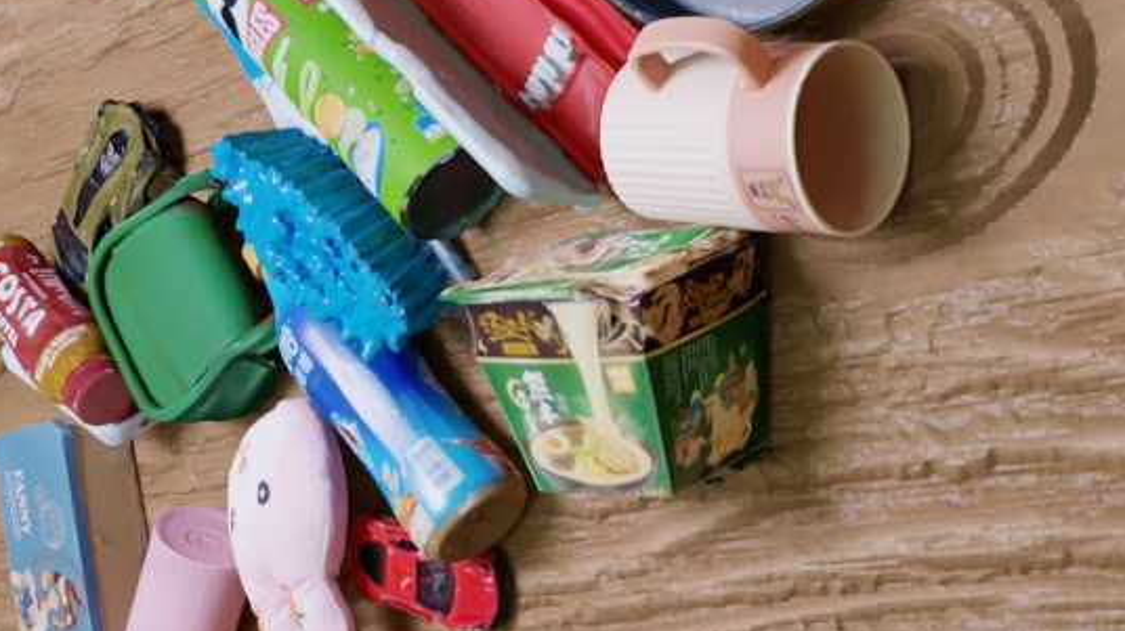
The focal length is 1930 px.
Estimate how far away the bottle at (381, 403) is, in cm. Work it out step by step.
Edges: (275, 278), (497, 545)
True size ≈ 18.8 cm
Apparent size = √((497 − 275)² + (545 − 278)²) = 347 px
Distance = focal length × true size ÷ apparent size = 1930 × 18.8 ÷ 347 = 104.6 cm
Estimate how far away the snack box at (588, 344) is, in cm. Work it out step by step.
Edges: (446, 296), (767, 296)
True size ≈ 14.8 cm
Apparent size = 767 − 446 = 321 px
Distance = focal length × true size ÷ apparent size = 1930 × 14.8 ÷ 321 = 89.0 cm
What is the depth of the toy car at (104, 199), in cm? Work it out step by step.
Edges: (164, 120), (56, 260)
True size ≈ 11.4 cm
Apparent size = √((164 − 56)² + (260 − 120)²) = 177 px
Distance = focal length × true size ÷ apparent size = 1930 × 11.4 ÷ 177 = 124.3 cm
